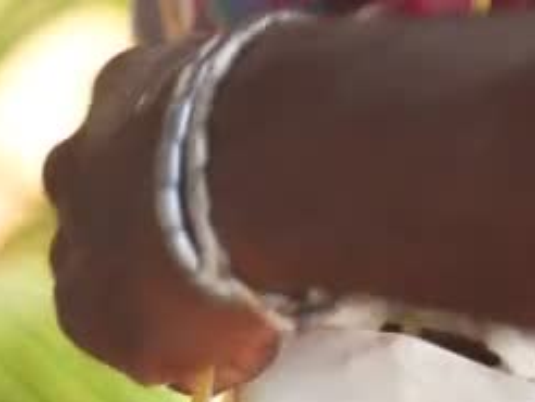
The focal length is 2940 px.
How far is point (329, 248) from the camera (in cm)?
75.1
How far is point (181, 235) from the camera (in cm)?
76.5
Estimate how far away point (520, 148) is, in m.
0.716
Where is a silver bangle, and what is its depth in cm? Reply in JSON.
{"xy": [192, 181], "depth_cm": 76.3}
